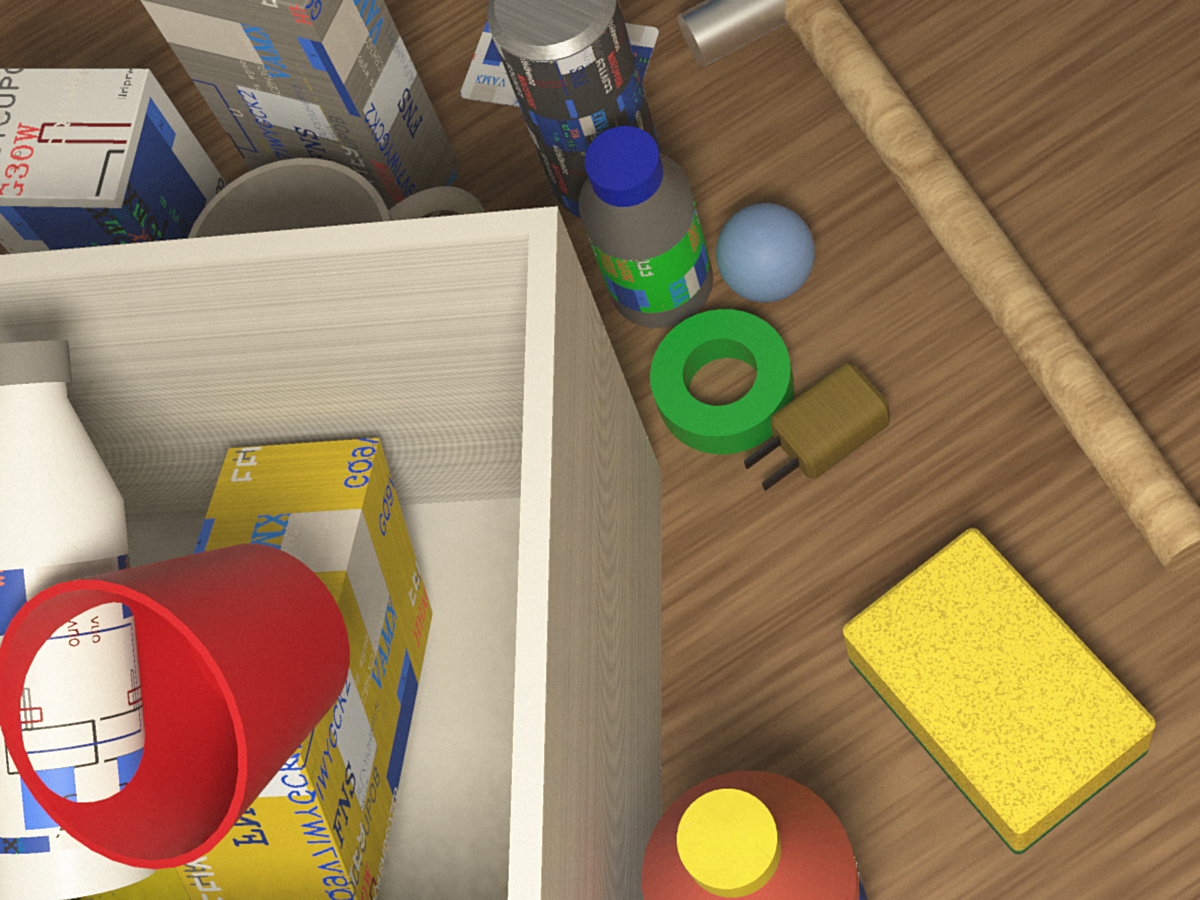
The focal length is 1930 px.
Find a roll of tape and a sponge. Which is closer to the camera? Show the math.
Roll of tape: at (705, 348), depth ≈ 83.1 cm
Sponge: at (998, 690), depth ≈ 72.2 cm
Compare the depths: 72.2 < 83.1
Closer to the camera: sponge
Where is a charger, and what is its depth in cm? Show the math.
Pixel: (825, 424)
Endpoints: (791, 401), (836, 462)
Size in pixels = sqrt((836 - 791)^2 + (462 - 401)^2) = 76 px
Physical size ≈ 3.1 cm
Depth = focal length * physical size / size in pixels = 1930 * 3.1 / 76 = 78.7 cm
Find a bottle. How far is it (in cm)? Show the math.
Pixel: (750, 844)
Endpoints: (651, 835), (846, 835)
Size in pixels = 846 - 651 = 195 px
Physical size ≈ 6.3 cm
Depth = focal length * physical size / size in pixels = 1930 * 6.3 / 195 = 62.4 cm
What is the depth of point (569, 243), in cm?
64.6
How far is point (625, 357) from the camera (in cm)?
85.2
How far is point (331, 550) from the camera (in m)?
0.71
